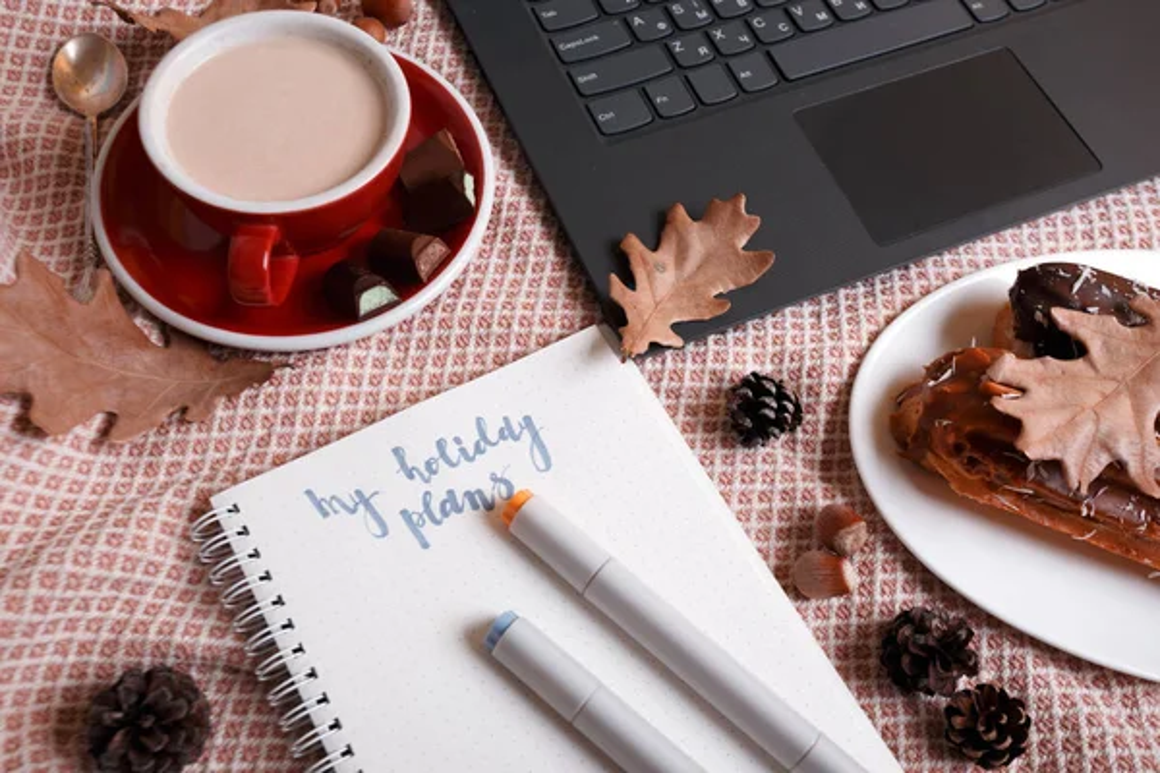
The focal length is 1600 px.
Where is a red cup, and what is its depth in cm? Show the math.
Pixel: (296, 217)
Edge pixels: (269, 12), (281, 302)
Size in pixels = √((281 - 269)² + (302 - 12)²) = 290 px
True size ≈ 11.0 cm
Distance = focal length × true size / size in pixels = 1600 × 11.0 / 290 = 60.7 cm
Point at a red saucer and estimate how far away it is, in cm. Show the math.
Pixel: (198, 250)
Edge pixels: (109, 261), (492, 196)
Size in pixels = √((492 - 109)² + (261 - 196)²) = 388 px
True size ≈ 15.3 cm
Distance = focal length × true size / size in pixels = 1600 × 15.3 / 388 = 63.1 cm
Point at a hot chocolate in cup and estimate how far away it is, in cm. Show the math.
Pixel: (277, 136)
Edge pixels: (265, 302), (289, 12)
Size in pixels = √((289 - 265)² + (302 - 12)²) = 291 px
True size ≈ 11.2 cm
Distance = focal length × true size / size in pixels = 1600 × 11.2 / 291 = 61.6 cm
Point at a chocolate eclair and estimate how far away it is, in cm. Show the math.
Pixel: (1006, 472)
Edge pixels: (903, 391), (1159, 557)
Size in pixels = √((1159 - 903)² + (557 - 391)²) = 305 px
True size ≈ 11.3 cm
Distance = focal length × true size / size in pixels = 1600 × 11.3 / 305 = 59.3 cm
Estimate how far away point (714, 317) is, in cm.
63.8
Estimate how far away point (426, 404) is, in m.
0.617
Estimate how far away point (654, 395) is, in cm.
62.9
